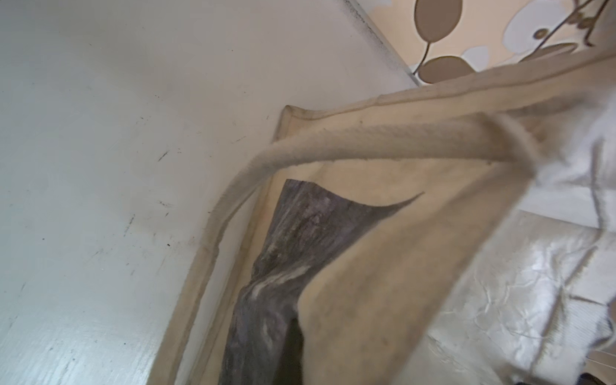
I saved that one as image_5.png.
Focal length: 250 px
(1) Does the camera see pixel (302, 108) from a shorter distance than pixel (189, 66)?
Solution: no
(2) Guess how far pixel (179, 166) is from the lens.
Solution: I'd estimate 258 mm.
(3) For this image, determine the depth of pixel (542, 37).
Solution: Somewhere near 380 mm.
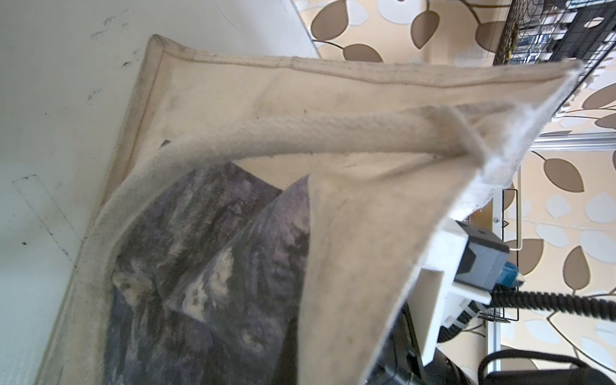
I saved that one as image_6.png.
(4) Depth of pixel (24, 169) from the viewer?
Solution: Maybe 166 mm.
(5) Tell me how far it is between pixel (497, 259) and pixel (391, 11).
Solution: Best guess: 480 mm.
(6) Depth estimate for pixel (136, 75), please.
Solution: 224 mm or so.
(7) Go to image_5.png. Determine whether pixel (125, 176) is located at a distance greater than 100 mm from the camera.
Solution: yes
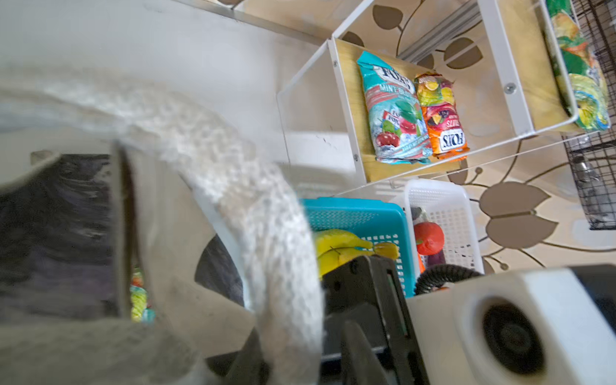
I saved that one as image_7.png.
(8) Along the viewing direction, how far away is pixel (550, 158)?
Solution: It's 526 mm away.
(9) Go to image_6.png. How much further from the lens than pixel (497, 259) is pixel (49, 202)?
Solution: 31 mm, approximately.
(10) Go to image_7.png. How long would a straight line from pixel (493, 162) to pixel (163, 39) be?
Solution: About 731 mm apart.
